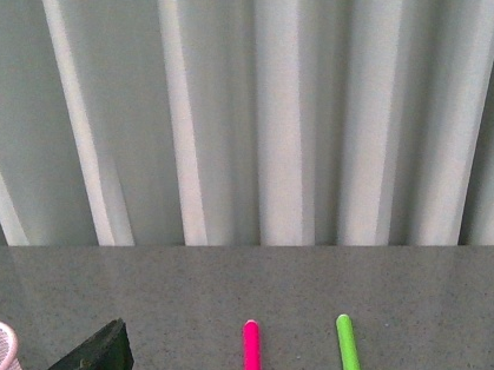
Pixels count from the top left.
1. Describe the move, relative to the hand, that would put the fingertips at the pink pen @ x=251, y=357.
To land the fingertips on the pink pen @ x=251, y=357, translate the gripper 3.4 cm to the left, 26.3 cm down and 25.4 cm forward.
